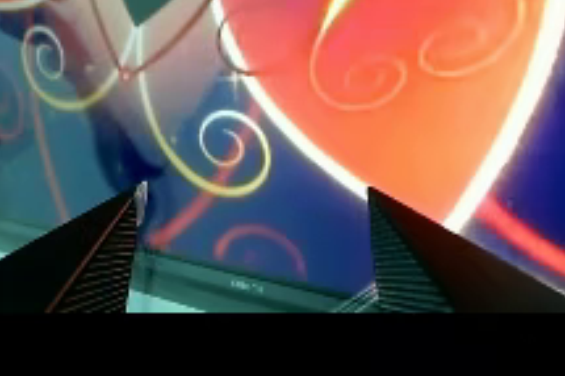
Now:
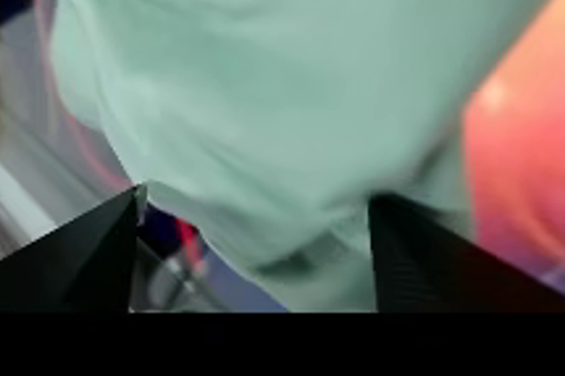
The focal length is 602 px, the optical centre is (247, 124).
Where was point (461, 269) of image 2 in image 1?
on the gripper
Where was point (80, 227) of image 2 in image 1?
on the gripper
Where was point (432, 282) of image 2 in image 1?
on the gripper
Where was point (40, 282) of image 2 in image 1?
on the gripper
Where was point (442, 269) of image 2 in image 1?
on the gripper
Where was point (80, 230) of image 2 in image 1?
on the gripper
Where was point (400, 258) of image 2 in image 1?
on the gripper
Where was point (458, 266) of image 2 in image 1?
on the gripper
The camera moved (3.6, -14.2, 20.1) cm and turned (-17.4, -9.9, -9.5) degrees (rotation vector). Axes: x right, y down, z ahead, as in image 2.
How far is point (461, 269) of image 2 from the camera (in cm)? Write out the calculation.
In image 1: it moves with the camera, so can't triangulate
Depth: about 14.0 cm
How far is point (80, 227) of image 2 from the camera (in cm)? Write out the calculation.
In image 1: it moves with the camera, so can't triangulate
Depth: about 16.5 cm
